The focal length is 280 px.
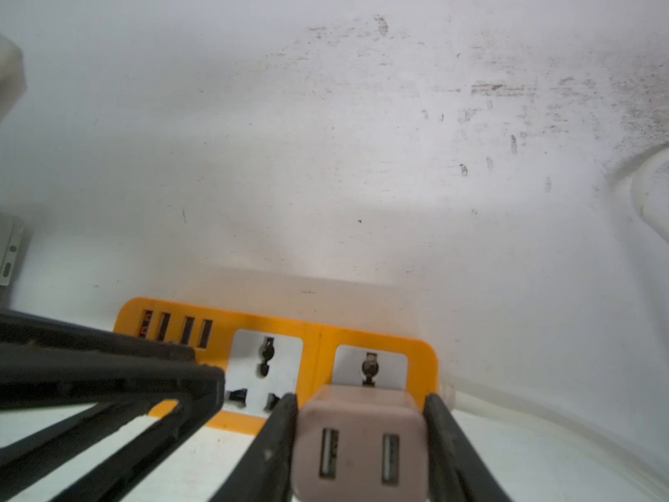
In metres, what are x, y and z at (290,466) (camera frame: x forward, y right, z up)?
(0.085, -0.013, -0.059)

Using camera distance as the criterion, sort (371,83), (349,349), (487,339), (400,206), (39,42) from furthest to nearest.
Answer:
(39,42) > (371,83) > (400,206) > (487,339) > (349,349)

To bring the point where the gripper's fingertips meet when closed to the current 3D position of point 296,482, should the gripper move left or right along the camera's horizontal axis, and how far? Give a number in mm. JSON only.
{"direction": "left", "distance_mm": 19}

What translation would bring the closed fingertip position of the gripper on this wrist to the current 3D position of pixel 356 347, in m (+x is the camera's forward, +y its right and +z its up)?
(0.039, 0.003, 0.007)

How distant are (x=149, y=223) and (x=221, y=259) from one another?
56 millimetres

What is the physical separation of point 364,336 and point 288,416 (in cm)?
5.8

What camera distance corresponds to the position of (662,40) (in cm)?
19.2

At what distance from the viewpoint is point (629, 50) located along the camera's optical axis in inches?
7.62

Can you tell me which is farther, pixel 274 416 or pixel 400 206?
pixel 400 206

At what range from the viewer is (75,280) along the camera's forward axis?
0.625 feet

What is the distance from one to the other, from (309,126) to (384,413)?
0.179m

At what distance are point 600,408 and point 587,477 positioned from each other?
0.033 m

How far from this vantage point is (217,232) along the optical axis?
189 mm

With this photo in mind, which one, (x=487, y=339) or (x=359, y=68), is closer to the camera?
(x=487, y=339)

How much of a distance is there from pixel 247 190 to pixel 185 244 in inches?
2.00

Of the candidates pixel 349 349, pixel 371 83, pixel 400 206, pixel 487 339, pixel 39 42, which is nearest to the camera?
pixel 349 349

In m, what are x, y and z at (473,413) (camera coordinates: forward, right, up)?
(0.149, 0.077, -0.083)

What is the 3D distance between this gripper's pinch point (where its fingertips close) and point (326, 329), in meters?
0.046

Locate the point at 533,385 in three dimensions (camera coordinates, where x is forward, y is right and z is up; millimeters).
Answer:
(149, 111, -70)

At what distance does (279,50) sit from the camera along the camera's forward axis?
224mm

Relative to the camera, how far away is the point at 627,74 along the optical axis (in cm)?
18.9

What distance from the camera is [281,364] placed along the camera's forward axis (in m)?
0.135

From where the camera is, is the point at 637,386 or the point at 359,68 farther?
the point at 359,68

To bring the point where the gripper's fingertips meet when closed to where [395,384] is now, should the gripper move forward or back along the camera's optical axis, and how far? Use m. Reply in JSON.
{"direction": "forward", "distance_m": 0.033}

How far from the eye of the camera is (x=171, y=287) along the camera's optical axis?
0.183m

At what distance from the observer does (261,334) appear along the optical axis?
14.0 centimetres

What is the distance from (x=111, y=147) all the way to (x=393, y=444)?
0.253m
